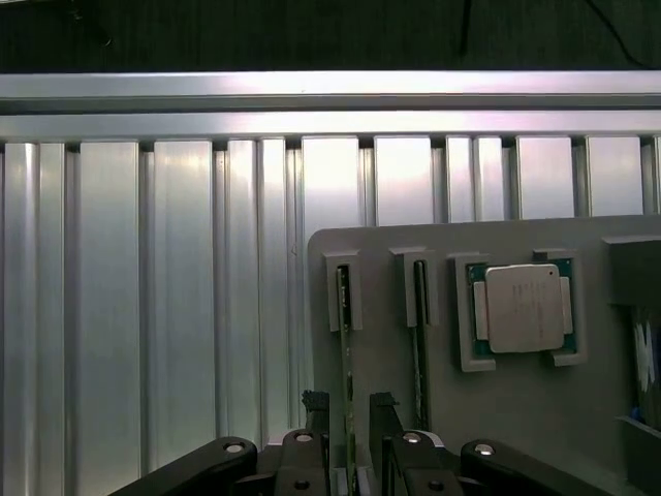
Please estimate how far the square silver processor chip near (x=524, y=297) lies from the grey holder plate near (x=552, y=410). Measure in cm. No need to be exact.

Around 7cm, point to point.

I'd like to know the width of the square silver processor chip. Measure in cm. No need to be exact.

That'd be about 4cm.

